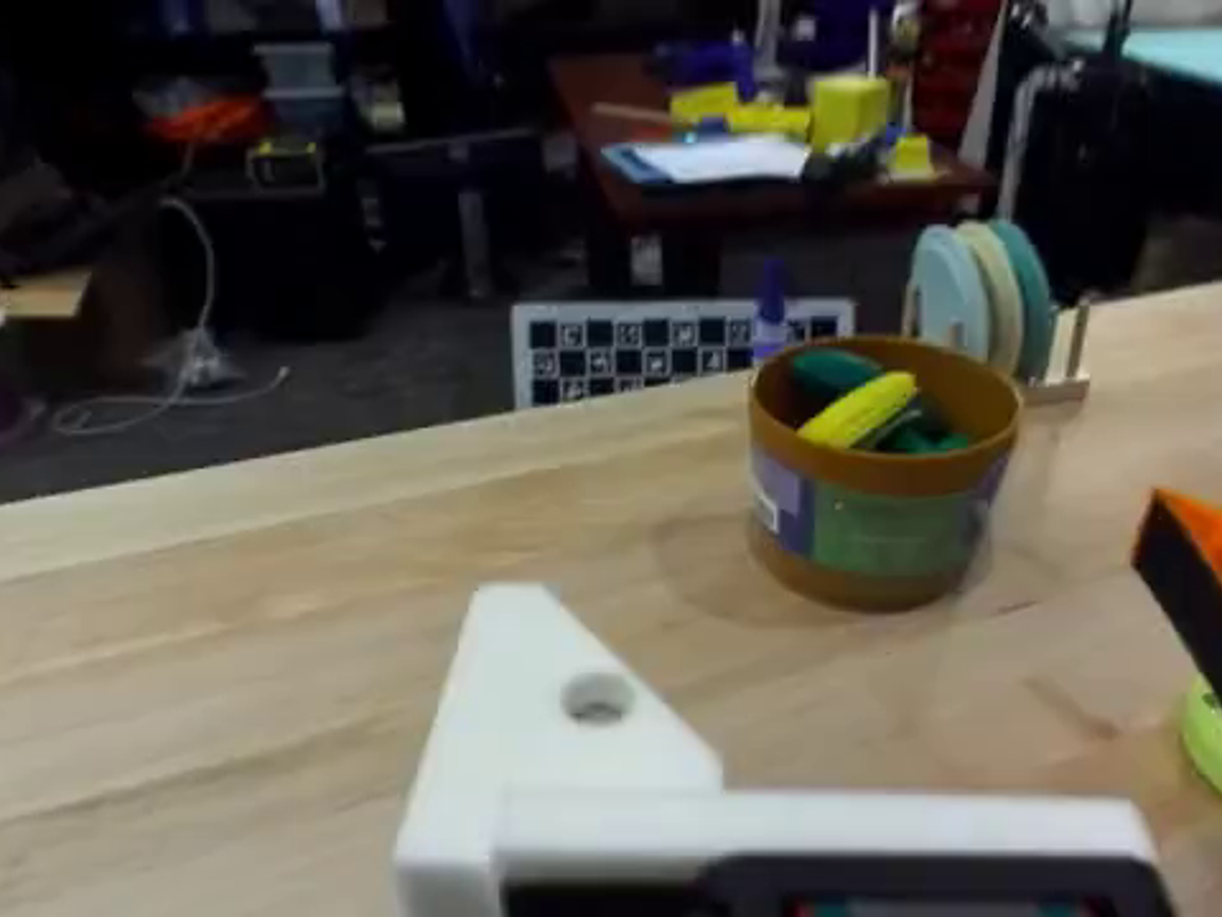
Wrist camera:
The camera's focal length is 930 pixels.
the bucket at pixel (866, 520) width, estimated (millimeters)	119
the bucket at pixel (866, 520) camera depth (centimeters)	44
